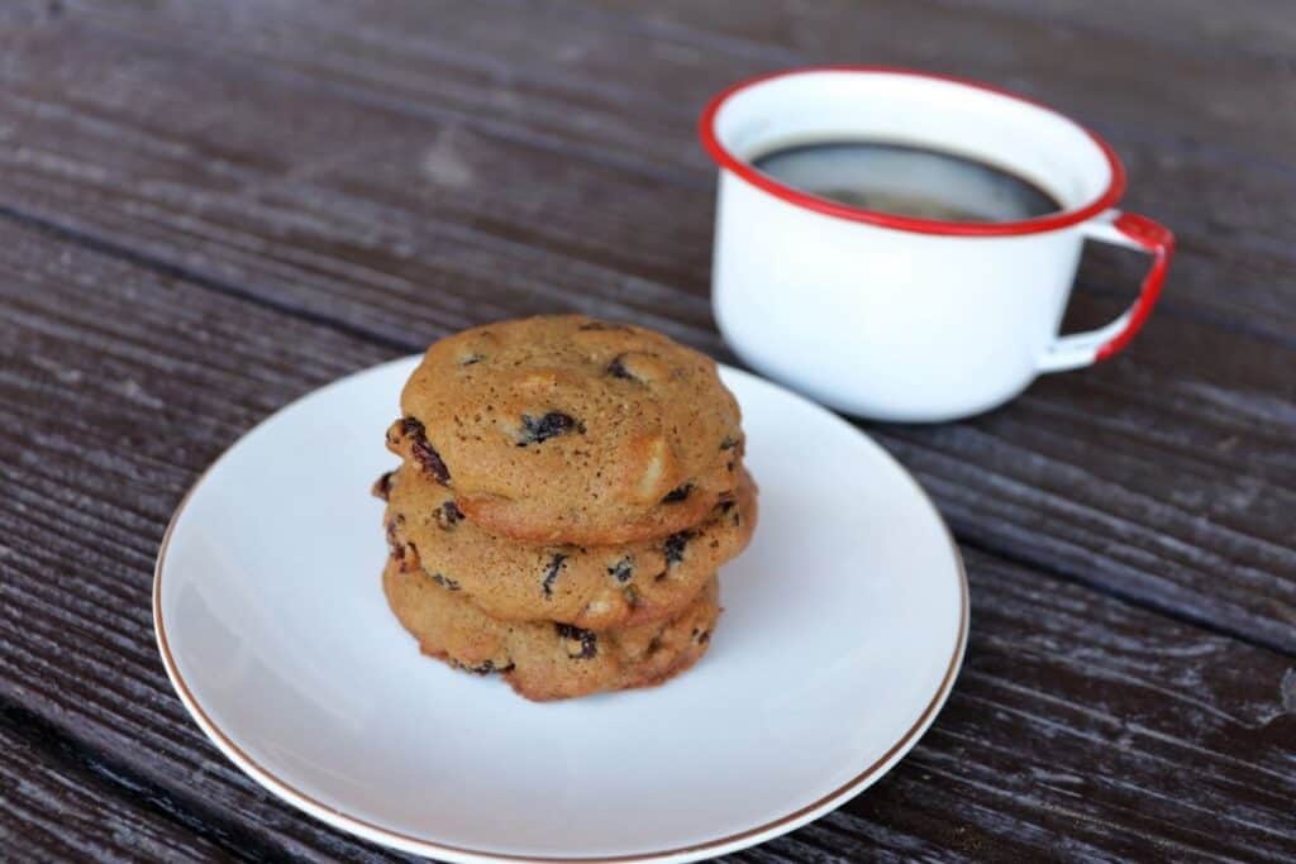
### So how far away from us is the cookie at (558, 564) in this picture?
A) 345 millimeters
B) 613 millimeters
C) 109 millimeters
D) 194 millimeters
A

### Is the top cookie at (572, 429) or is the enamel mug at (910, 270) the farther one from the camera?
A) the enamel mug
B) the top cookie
A

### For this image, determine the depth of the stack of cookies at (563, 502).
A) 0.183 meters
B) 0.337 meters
B

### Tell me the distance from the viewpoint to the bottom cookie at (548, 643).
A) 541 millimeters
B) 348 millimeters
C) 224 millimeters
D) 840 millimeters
B

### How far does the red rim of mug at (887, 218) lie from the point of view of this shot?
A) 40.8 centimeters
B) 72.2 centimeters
A

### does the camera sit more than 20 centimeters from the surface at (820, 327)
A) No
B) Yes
B

